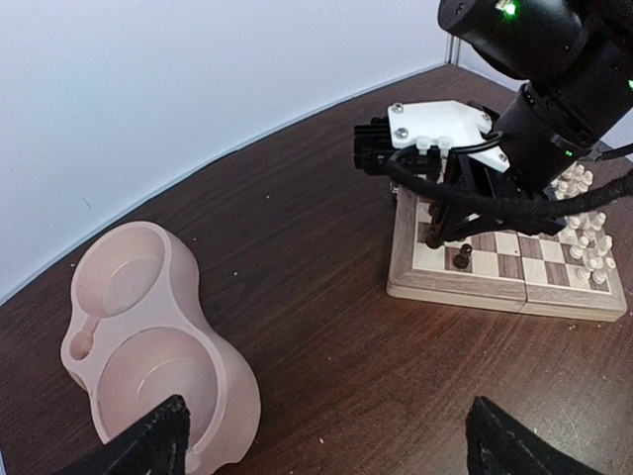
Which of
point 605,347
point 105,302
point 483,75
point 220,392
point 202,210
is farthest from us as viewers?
point 483,75

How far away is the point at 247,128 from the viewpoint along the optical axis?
0.538 meters

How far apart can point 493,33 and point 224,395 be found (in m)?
0.284

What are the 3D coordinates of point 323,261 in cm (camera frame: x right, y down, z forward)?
(-0.2, 1.7, 36.6)

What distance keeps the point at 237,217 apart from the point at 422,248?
23.3 cm

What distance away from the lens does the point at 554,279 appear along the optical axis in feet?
0.975

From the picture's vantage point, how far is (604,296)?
27.7cm

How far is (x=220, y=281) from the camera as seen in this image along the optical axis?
1.178 feet

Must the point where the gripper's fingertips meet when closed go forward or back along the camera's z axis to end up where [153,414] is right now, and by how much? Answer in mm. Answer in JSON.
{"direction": "back", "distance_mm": 17}

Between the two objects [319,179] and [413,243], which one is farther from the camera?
[319,179]

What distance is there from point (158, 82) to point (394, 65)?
1.642 ft

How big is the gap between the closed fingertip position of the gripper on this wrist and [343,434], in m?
0.193

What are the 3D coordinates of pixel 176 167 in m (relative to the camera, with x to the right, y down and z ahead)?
(-0.242, -0.128, 0.494)

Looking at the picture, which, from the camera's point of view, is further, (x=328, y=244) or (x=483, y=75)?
(x=483, y=75)

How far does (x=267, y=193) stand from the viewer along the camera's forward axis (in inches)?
17.41

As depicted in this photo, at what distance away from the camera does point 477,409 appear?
0.087 metres

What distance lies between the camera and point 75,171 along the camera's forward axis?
382 millimetres

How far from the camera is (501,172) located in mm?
186

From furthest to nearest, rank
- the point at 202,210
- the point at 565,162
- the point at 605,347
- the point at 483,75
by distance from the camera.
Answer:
the point at 483,75, the point at 202,210, the point at 605,347, the point at 565,162

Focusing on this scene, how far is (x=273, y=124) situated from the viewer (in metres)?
0.564

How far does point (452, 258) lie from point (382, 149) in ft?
0.598

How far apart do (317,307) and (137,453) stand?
0.893 ft

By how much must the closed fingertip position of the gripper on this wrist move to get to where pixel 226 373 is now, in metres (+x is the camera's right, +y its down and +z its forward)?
(-0.080, 0.047, 0.150)

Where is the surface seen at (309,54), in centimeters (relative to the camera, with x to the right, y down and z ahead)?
(-3.0, -33.6, 51.8)

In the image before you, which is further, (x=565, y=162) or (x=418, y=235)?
(x=418, y=235)

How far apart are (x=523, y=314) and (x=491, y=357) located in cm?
6.6

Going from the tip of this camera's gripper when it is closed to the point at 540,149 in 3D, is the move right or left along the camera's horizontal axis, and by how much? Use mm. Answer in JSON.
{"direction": "right", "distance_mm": 125}
